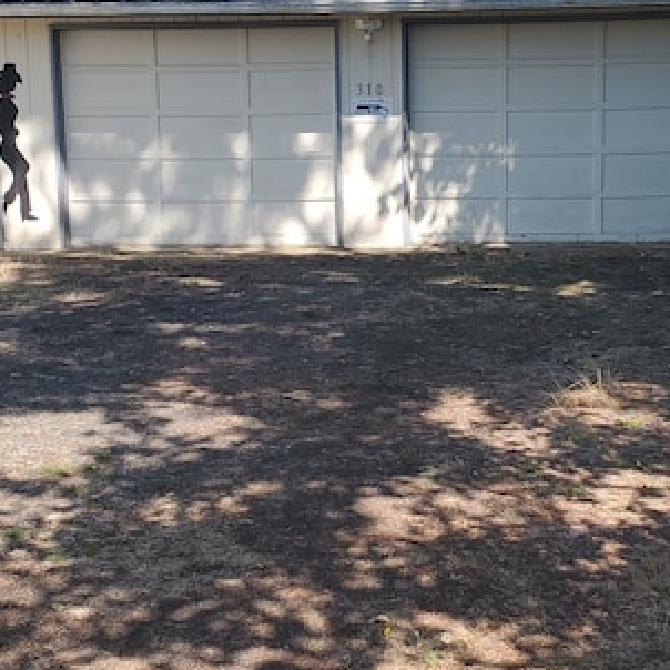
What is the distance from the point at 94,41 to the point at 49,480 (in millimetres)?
8207

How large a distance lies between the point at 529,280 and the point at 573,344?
2552mm

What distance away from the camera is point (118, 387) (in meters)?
7.52

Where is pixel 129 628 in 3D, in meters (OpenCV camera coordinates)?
(-0.64, 0.92, 4.20)

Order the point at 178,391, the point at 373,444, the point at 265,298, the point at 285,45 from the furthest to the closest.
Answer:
the point at 285,45
the point at 265,298
the point at 178,391
the point at 373,444

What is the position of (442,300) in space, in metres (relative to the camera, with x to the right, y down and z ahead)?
(0.82, -0.26, 9.99)

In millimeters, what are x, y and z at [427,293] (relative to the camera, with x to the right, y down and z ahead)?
(720, -322, 10313)

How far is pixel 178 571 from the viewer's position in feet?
15.3

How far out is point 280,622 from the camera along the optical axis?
4.19 m

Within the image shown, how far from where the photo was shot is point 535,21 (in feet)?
40.6

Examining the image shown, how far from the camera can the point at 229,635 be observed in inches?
162

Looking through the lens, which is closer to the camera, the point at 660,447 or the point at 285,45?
the point at 660,447

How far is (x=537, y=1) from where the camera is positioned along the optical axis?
38.4 feet

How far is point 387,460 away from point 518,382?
163 centimetres

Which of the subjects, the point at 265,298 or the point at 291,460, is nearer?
the point at 291,460

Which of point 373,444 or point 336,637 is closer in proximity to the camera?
point 336,637

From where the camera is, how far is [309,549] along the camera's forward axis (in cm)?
481

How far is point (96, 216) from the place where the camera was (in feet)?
44.0

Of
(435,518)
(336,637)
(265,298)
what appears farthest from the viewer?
(265,298)

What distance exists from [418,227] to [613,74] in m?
2.37

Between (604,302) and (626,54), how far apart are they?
362cm

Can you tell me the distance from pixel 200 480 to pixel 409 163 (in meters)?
7.59

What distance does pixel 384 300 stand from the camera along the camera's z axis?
10.1 metres
